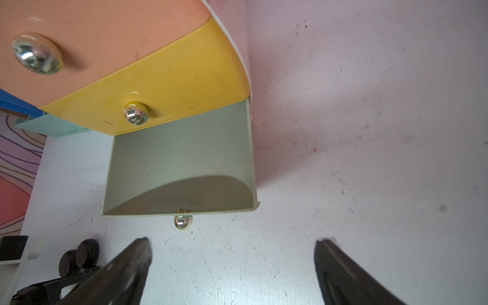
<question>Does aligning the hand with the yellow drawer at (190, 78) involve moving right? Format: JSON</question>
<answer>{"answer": false}</answer>
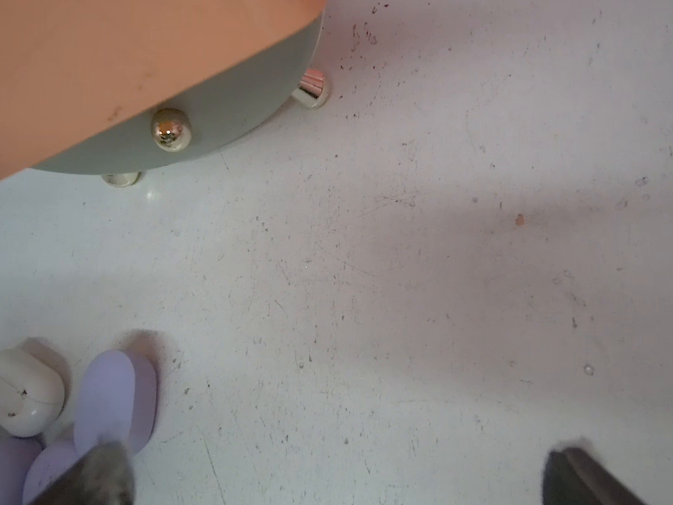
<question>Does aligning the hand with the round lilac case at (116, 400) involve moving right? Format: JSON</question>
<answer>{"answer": false}</answer>
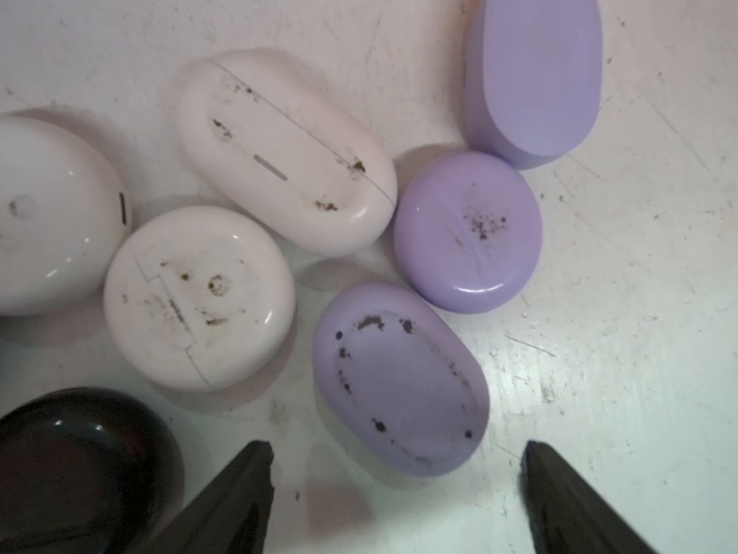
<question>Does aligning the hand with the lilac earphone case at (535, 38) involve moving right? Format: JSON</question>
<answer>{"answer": true}</answer>
